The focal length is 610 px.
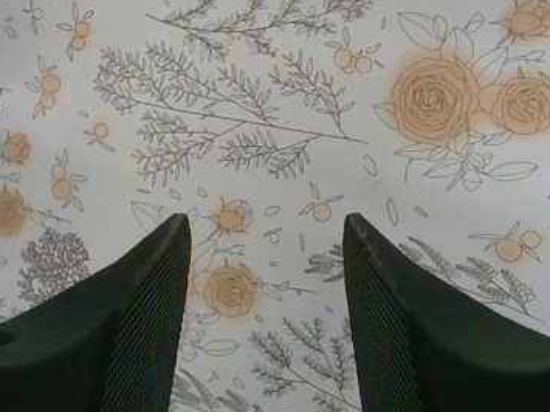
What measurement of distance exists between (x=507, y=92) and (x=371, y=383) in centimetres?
20.5

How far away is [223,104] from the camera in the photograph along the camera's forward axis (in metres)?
0.315

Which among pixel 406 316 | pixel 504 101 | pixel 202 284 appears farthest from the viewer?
pixel 202 284

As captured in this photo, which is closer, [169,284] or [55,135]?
[169,284]

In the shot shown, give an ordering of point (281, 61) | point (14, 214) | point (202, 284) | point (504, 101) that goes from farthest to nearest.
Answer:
point (14, 214)
point (202, 284)
point (281, 61)
point (504, 101)

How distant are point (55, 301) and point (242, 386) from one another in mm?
250

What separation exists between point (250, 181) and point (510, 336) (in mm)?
243

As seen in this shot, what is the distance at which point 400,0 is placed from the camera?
0.285m

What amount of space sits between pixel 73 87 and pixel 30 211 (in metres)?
0.077

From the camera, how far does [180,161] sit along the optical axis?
325mm

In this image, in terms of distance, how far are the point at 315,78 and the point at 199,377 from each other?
170 millimetres

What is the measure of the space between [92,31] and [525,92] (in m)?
0.229

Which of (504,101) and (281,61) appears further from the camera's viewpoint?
(281,61)

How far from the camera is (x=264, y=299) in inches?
12.59

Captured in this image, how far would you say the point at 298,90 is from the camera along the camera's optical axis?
0.996ft

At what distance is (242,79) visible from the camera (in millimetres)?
311

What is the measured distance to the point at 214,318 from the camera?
1.078 ft

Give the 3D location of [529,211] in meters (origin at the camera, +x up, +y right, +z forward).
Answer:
(-0.002, 0.116, 0.280)

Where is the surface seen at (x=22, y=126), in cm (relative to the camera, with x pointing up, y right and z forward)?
(4.7, -14.8, 35.1)

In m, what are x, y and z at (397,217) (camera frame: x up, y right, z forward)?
(-0.005, 0.059, 0.297)

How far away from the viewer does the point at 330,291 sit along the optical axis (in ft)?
1.015

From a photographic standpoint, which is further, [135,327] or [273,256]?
[273,256]

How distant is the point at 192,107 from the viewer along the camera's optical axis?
32.0 cm
